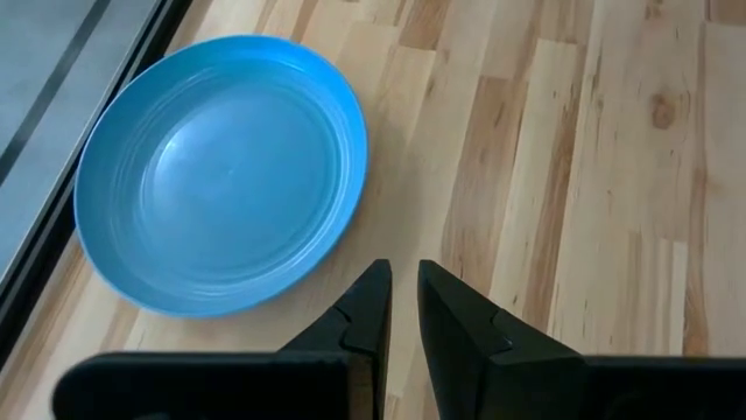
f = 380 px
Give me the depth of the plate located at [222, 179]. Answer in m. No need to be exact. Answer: 0.33
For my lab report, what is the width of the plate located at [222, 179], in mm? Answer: 245
